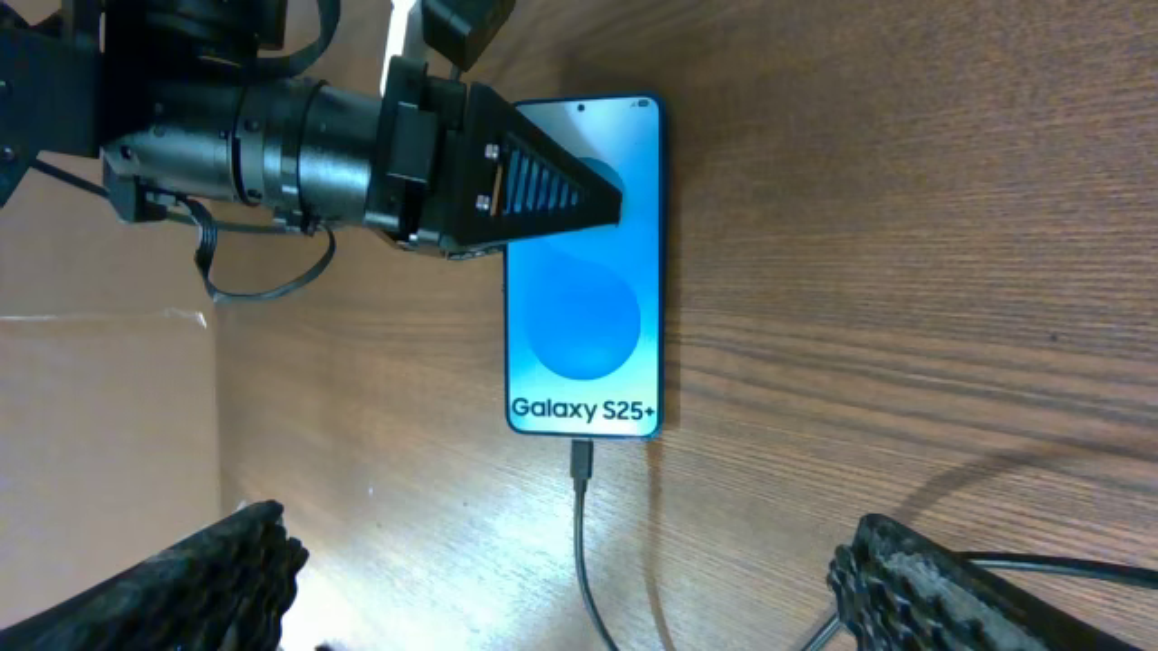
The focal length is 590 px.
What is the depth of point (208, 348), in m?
0.817
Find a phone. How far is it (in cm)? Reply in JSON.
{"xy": [585, 277], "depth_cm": 27.4}
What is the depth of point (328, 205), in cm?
23.6
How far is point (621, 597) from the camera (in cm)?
30.2
